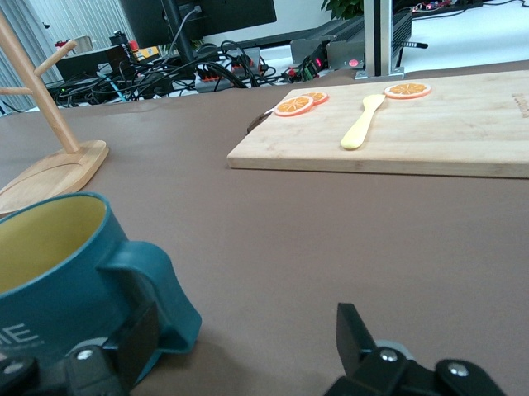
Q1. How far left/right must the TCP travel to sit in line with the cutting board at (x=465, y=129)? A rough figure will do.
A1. That's 21 centimetres to the right.

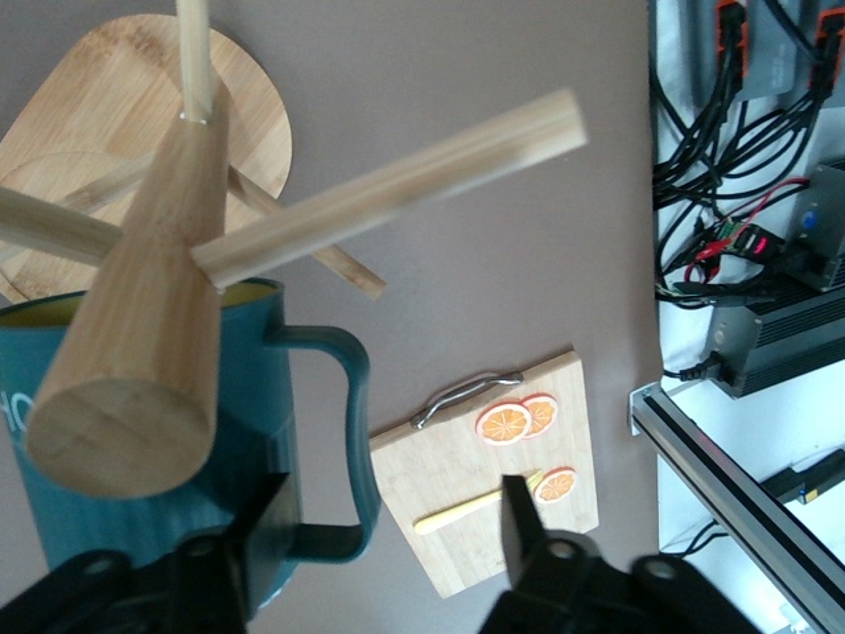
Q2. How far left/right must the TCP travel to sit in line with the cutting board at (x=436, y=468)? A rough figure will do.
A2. That's 2 centimetres to the right.

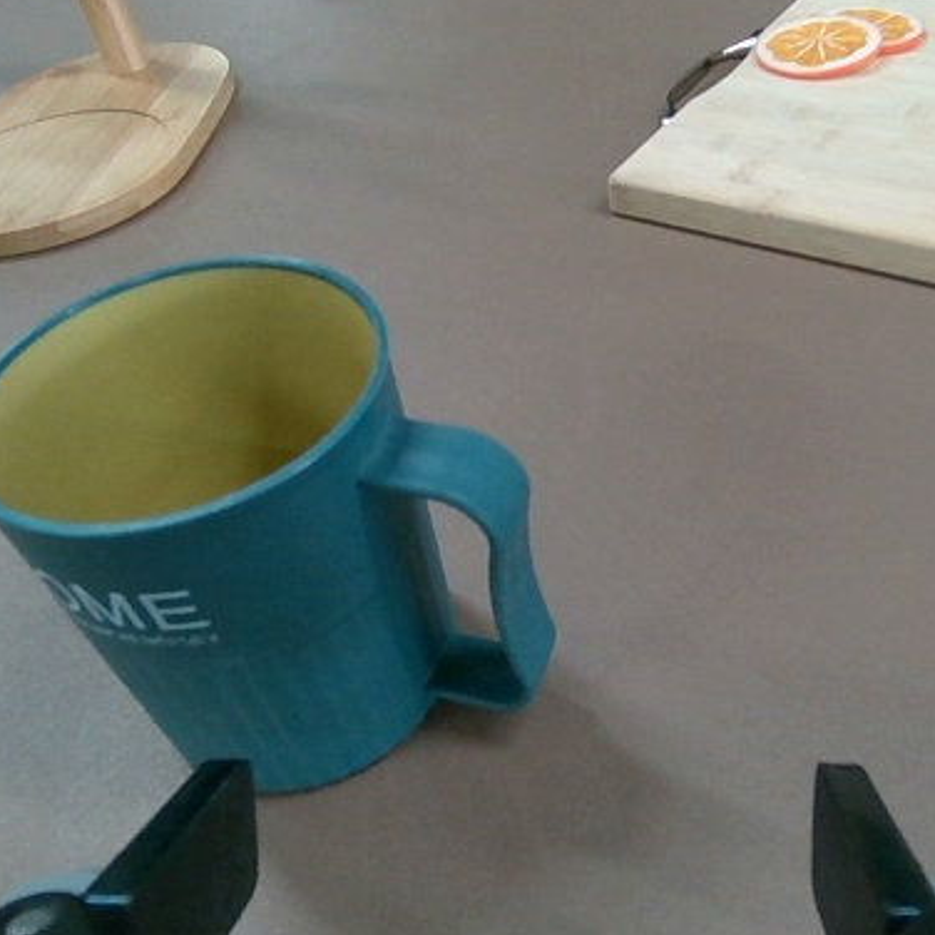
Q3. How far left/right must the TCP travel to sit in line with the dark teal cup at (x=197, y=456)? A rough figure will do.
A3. That's 9 centimetres to the left.

